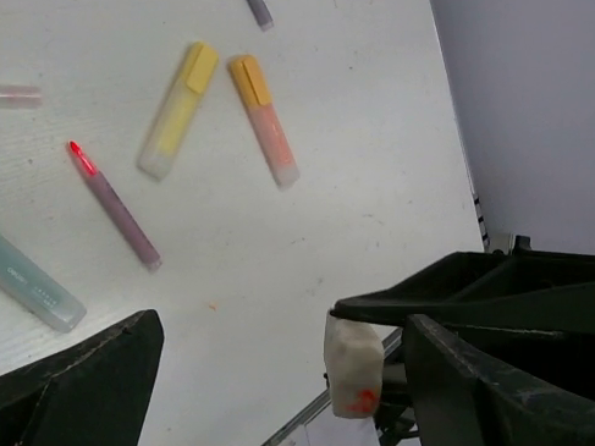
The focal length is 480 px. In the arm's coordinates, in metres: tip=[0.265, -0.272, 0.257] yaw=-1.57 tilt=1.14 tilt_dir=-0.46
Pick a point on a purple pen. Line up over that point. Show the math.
Purple pen: at (95, 180)
Going straight down, the gripper lands at: (53, 310)
Gap right in the image ≈ 0.024 m
Gap up in the image ≈ 0.091 m
Image right, in the arm's axes = (cos(yaw), sin(yaw)) = (cos(-1.57), sin(-1.57)) = (0.001, -1.000)
Image up, in the arm's axes = (-sin(yaw), cos(yaw)) = (1.000, 0.001)
Move = gap right × image right + gap up × image up = 0.024 × (0.001, -1.000) + 0.091 × (1.000, 0.001) = (0.091, -0.024) m
New position = tip + move = (0.265, -0.272) + (0.091, -0.024) = (0.356, -0.296) m
Distance to move = √(0.091² + (-0.024)²) = 0.094 m
Lined up already (within 0.02 m)? 0.094 ≥ 0.02, so no
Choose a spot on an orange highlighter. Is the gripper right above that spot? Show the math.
Orange highlighter: at (246, 70)
Going straight down, the gripper lands at: (53, 310)
Gap right in the image ≈ 0.142 m
Gap up in the image ≈ 0.204 m
Image right, in the arm's axes = (cos(yaw), sin(yaw)) = (cos(-1.57), sin(-1.57)) = (0.001, -1.000)
Image up, in the arm's axes = (-sin(yaw), cos(yaw)) = (1.000, 0.001)
Move = gap right × image right + gap up × image up = 0.142 × (0.001, -1.000) + 0.204 × (1.000, 0.001) = (0.204, -0.142) m
New position = tip + move = (0.265, -0.272) + (0.204, -0.142) = (0.469, -0.414) m
Distance to move = √(0.204² + (-0.142)²) = 0.249 m
Lined up (within 0.02 m)? 0.249 ≥ 0.02, so no
